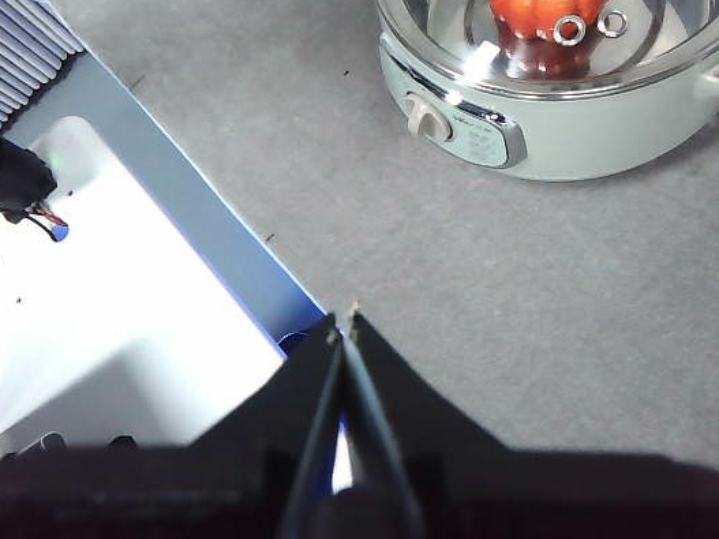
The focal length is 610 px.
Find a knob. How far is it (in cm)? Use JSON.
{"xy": [429, 122], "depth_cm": 39.3}
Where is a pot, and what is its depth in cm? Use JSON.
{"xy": [595, 108], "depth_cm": 33.0}
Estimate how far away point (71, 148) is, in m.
0.578
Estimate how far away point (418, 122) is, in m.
0.392
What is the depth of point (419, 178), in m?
0.478
